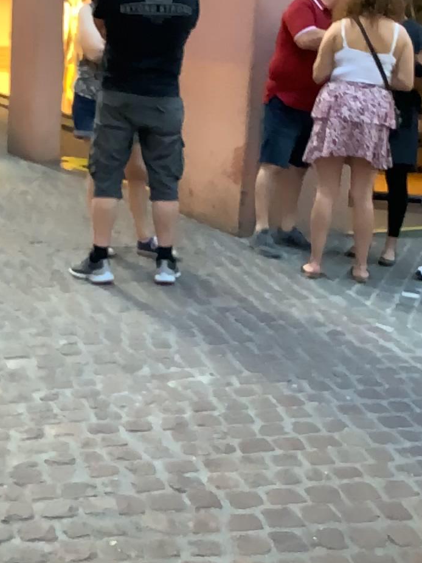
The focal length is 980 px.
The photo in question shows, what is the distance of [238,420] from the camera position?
320 centimetres

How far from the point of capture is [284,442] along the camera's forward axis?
3043 millimetres

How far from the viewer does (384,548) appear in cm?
246

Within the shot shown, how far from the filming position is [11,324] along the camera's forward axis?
3986 mm

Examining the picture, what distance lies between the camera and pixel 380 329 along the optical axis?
4.27 m

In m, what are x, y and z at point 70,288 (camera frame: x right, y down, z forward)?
(-0.66, 0.03, 4.57)

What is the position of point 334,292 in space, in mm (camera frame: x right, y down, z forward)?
(601, 53, 4825)

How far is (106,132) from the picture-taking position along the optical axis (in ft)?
15.1

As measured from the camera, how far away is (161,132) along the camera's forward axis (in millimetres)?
4668

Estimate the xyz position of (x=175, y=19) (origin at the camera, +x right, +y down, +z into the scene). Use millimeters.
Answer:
(-164, -1205, 4437)

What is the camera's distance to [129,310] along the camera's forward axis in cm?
430

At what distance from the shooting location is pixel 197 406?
3.29 meters

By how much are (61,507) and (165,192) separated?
2434 mm
